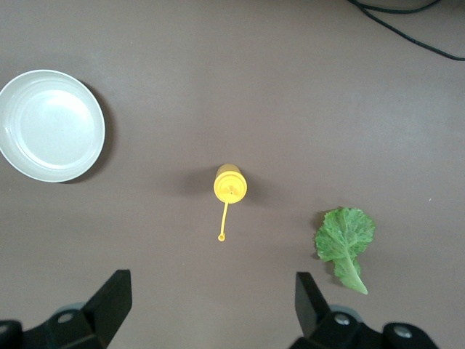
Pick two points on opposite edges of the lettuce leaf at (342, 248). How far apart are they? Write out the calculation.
Real span ≈ 14.0 cm
Opposite edges: (339, 278), (348, 208)
Apparent span = √((348 − 339)² + (278 − 208)²) = 71 px
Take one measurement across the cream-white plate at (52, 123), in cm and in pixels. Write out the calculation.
Real span ≈ 19.9 cm
Opposite edges: (52, 70), (52, 182)
Apparent span = 182 − 70 = 112 px
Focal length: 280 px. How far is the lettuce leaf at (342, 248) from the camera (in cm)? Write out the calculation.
Depth = focal length × real span / apparent span = 280 × 14.0 / 71 = 55.2 cm
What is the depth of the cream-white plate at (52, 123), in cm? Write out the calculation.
Depth = focal length × real span / apparent span = 280 × 19.9 / 112 = 49.8 cm
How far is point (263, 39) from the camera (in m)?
0.513
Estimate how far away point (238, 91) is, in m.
0.524
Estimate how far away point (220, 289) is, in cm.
57.7
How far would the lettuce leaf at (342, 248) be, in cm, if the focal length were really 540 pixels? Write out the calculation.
Depth = focal length × real span / apparent span = 540 × 14.0 / 71 = 106.5 cm
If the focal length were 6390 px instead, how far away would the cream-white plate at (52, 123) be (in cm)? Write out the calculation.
Depth = focal length × real span / apparent span = 6390 × 19.9 / 112 = 1135.4 cm
